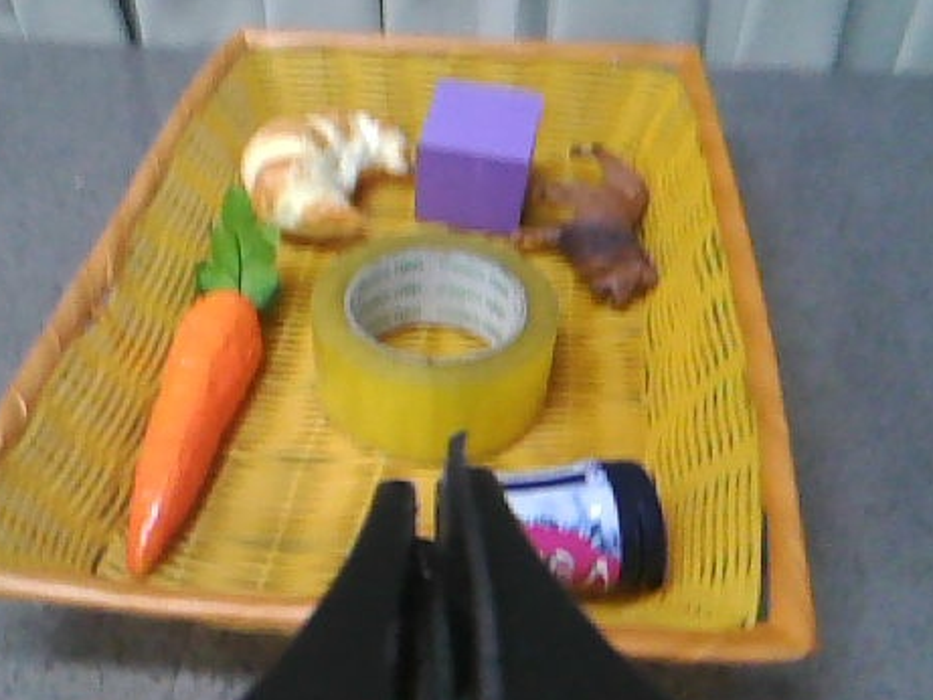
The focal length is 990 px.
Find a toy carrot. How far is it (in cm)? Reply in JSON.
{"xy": [217, 344], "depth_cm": 44.1}
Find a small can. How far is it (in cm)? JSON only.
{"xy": [591, 516], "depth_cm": 35.4}
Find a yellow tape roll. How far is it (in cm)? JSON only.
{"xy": [397, 399], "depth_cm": 40.6}
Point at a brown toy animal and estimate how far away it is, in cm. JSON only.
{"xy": [600, 237], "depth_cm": 50.4}
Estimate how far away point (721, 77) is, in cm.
72.4
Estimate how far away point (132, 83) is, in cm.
71.8
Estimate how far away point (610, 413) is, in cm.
45.3
